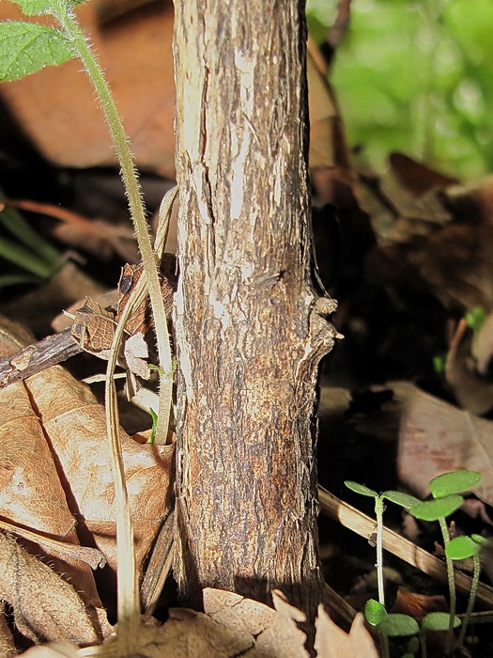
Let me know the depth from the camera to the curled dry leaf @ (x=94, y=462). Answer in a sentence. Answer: As far as I can tell, the curled dry leaf @ (x=94, y=462) is 177 millimeters from the camera.
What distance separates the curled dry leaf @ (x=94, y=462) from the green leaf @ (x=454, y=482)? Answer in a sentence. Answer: The green leaf @ (x=454, y=482) lies at a distance from the curled dry leaf @ (x=94, y=462) of about 61 millimeters.
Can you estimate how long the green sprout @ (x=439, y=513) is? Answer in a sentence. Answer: Tip to tip, the green sprout @ (x=439, y=513) measures about 29 millimeters.
